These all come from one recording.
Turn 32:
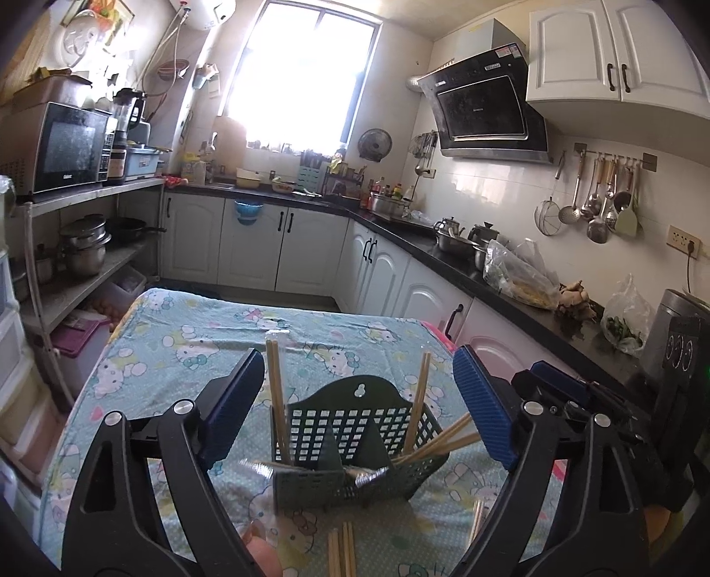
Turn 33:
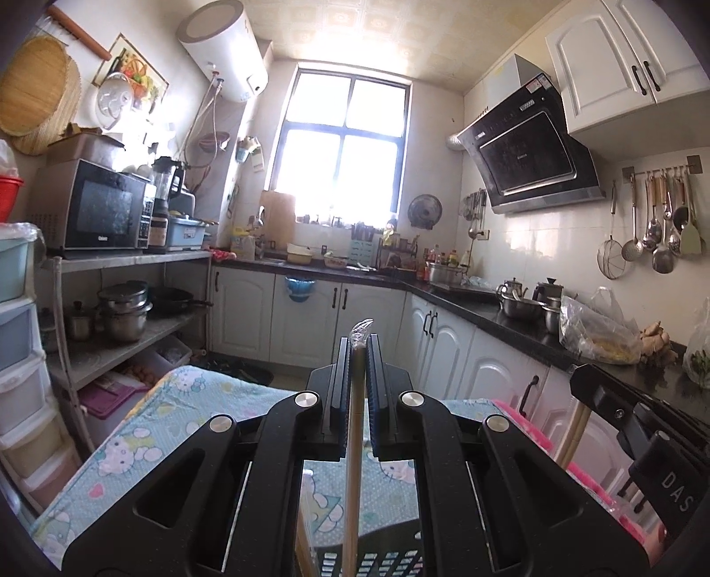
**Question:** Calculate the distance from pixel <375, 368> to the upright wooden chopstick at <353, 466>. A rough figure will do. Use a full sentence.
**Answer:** The distance of pixel <375, 368> from the upright wooden chopstick at <353, 466> is about 5 centimeters.

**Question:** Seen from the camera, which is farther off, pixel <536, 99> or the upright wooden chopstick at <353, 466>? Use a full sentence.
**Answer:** Out of pixel <536, 99> and the upright wooden chopstick at <353, 466>, the one further from the camera is pixel <536, 99>.

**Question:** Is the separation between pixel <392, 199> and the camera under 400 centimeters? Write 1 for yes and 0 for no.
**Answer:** 1

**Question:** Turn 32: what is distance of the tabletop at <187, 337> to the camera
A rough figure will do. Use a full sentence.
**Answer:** The camera sees the tabletop at <187, 337> at a depth of 46 centimeters.

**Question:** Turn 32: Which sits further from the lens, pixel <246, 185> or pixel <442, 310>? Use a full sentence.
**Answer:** Given pixel <442, 310> and pixel <246, 185>, the farther one from the lens is pixel <246, 185>.

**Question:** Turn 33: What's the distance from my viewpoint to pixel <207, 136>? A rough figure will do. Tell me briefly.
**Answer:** Looking through the camera, pixel <207, 136> is about 155 centimeters away.

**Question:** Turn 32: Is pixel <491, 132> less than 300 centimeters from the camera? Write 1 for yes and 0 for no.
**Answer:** 1

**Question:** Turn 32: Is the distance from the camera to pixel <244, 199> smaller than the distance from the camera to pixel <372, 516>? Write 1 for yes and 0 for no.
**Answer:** 0

